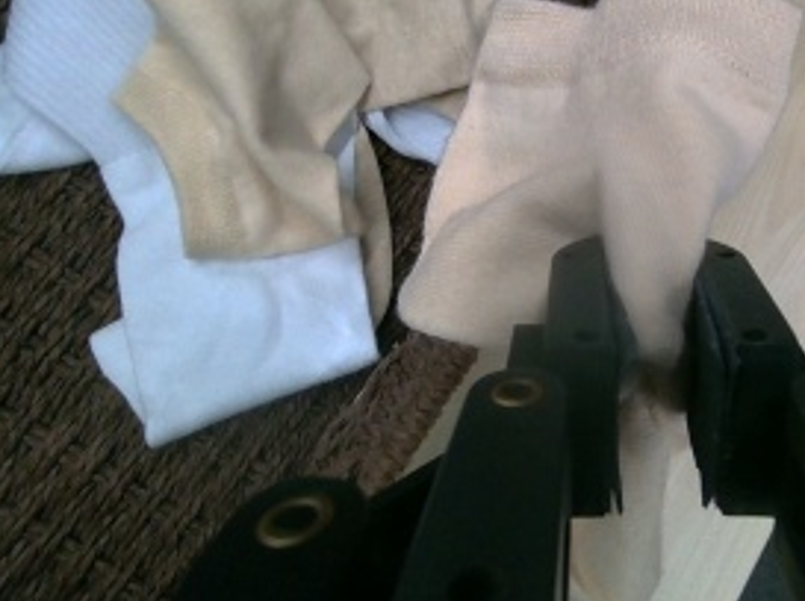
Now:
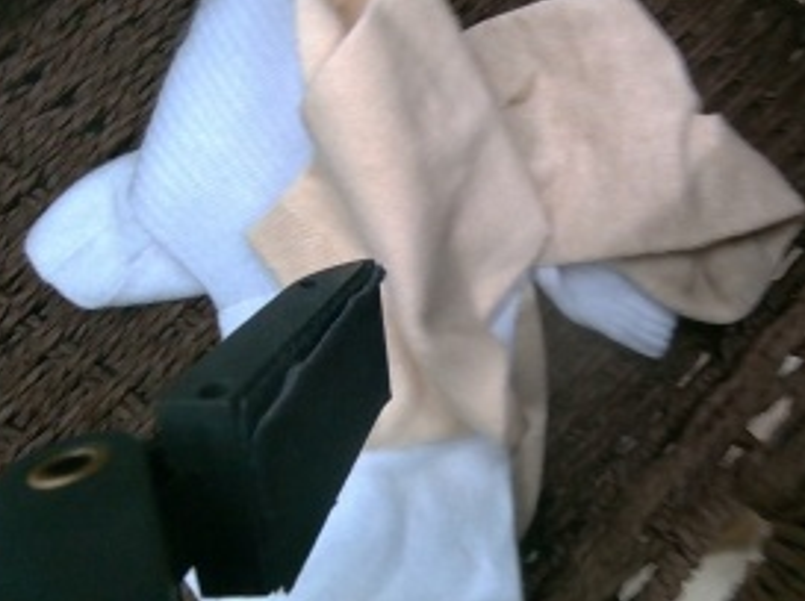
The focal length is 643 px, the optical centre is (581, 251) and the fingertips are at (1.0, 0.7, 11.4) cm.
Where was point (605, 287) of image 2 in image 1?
[425, 124]
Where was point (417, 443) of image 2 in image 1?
[283, 252]
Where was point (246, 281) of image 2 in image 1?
[122, 140]
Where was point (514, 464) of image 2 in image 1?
[367, 265]
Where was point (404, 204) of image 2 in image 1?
[230, 45]
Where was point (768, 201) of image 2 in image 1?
[541, 40]
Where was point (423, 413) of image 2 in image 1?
[283, 227]
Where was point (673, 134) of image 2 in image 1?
out of view
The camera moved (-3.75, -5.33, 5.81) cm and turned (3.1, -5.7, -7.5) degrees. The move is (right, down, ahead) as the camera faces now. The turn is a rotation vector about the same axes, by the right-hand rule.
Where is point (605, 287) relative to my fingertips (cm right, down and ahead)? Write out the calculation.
In image 1: (425, 124)
Lens distortion: small
Without the rotation = (425, 124) rotated by (-3.1, 5.7, 7.5) degrees = (507, 147)
Parallax in y = 147 - 287 = -140 px
Pixels from centre = 147 - 251 = -104 px
Depth = (focal length * move down - pixels from centre * move ahead) / parallax = (643 * (-5.33) - (-104) * 5.81) / (-140) = (-3427.19 - (-604.24)) / (-140) = -2822.95 / (-140) = 20.2 cm
Right of the camera = (x - centre x) * depth / focal length = (605 - 581) * 20.2 / 643 = 0.8 cm
Down from the camera = (y - centre y) * depth / focal length = (287 - 251) * 20.2 / 643 = 1.1 cm
Offset = (right, down, depth) - fingertips = (0.8, 1.1, 20.2) - (1.0, 0.7, 11.4) = (-0.2, 0.4, 8.8) cm
Between the fingers? no
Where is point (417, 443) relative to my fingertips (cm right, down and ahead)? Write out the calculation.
In image 1: (283, 252)
Lens distortion: small
Without the rotation = (283, 252) rotated by (-3.1, 5.7, 7.5) degrees = (357, 253)
Parallax in y = 253 - 443 = -190 px
Pixels from centre = 253 - 251 = 2 px
Depth = (focal length * move down - pixels from centre * move ahead) / parallax = (643 * (-5.33) - 2 * 5.81) / (-190) = (-3427.19 - 11.62) / (-190) = -3438.81 / (-190) = 18.1 cm
Right of the camera = (x - centre x) * depth / focal length = (417 - 581) * 18.1 / 643 = -4.6 cm
Down from the camera = (y - centre y) * depth / focal length = (443 - 251) * 18.1 / 643 = 5.4 cm
Offset = (right, down, depth) - fingertips = (-4.6, 5.4, 18.1) - (1.0, 0.7, 11.4) = (-5.6, 4.7, 6.7) cm
Between the fingers? no
